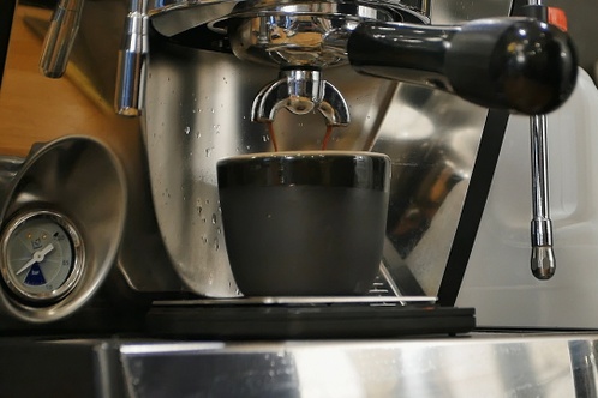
Estimate the distance from the camera to the gray ceramic cup.
78.6 cm.
How far away does point (316, 163) sit from the point where this was shot?
78.7 cm.
Compared with point (257, 317), is point (500, 217) closer to the camera? Return a boolean.
False
For this image, determine the depth of point (521, 295).
106.7 cm.
Estimate the true distance between point (521, 295) and the gray ceramic cup seen at (304, 221).
31.8 cm.
Could you tell me how far apart point (316, 163) and point (500, 217) really are?
31.7 cm.
